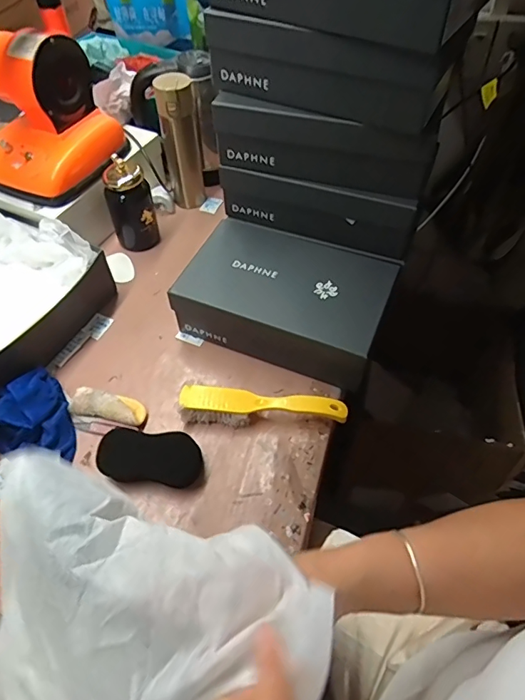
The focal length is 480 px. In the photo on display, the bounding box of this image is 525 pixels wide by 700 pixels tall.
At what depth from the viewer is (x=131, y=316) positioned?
2.604ft

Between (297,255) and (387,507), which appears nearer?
(297,255)

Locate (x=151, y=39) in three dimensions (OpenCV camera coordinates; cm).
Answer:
(-25.8, -72.3, 109.3)

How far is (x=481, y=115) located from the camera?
2.602 ft

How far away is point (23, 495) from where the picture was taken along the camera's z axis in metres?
0.378

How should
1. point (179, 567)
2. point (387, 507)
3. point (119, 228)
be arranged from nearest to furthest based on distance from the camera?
point (179, 567)
point (119, 228)
point (387, 507)

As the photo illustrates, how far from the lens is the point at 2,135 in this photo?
0.770 meters

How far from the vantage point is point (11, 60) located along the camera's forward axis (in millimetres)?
695

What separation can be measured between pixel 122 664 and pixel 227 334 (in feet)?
1.553

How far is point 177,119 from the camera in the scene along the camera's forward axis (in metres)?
0.805

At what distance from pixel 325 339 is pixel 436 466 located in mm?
593

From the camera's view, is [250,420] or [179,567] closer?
[179,567]

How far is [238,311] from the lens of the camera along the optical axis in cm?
66.7

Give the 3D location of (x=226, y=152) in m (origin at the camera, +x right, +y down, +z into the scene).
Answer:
(-0.053, -0.289, 0.690)

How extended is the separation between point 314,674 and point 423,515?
1.040 m

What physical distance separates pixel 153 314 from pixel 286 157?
33.0 centimetres

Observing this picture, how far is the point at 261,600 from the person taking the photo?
302mm

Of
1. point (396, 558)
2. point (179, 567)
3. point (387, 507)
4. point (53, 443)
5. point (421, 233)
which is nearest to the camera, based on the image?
point (179, 567)

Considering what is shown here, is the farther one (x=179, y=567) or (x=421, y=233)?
(x=421, y=233)

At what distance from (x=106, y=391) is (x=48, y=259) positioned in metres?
0.242

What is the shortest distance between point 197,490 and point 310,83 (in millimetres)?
534

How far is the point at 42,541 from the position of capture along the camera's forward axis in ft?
1.130

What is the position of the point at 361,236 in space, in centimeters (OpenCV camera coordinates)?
(14.7, -17.0, 71.0)
